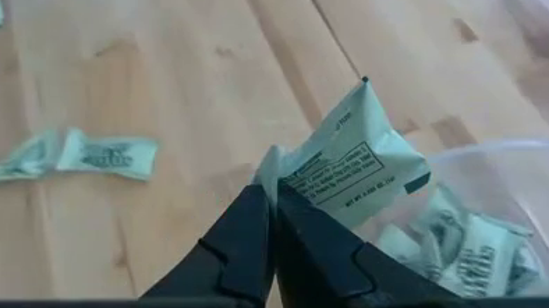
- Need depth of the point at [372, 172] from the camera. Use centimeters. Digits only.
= 10.5
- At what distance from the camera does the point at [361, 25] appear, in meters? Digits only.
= 0.322
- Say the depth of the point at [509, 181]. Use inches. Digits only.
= 10.7
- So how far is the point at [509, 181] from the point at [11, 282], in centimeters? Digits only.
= 29.5
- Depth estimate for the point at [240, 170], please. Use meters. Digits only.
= 0.280
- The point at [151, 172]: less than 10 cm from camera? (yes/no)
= no
